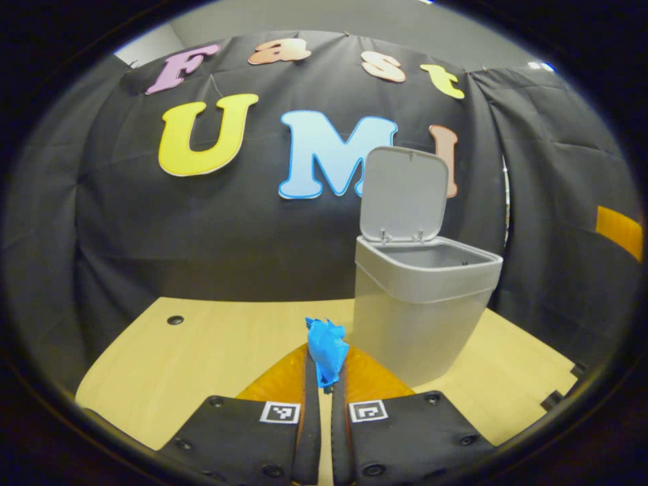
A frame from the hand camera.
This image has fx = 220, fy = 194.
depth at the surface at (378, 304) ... 34.8 cm
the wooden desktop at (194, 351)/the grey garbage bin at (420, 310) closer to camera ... The grey garbage bin
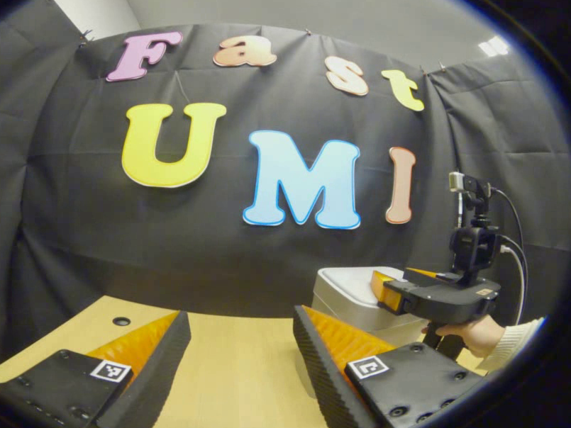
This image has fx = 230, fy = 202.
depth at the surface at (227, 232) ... 72.8 cm
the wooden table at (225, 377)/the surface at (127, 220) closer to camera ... The wooden table at (225, 377)
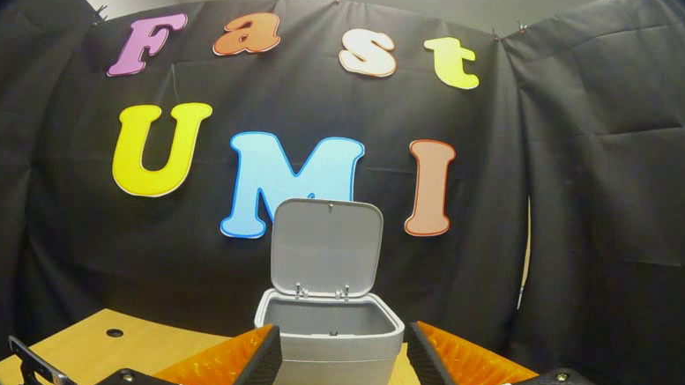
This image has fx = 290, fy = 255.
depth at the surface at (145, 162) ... 62.9 cm
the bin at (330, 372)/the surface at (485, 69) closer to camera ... The bin at (330, 372)
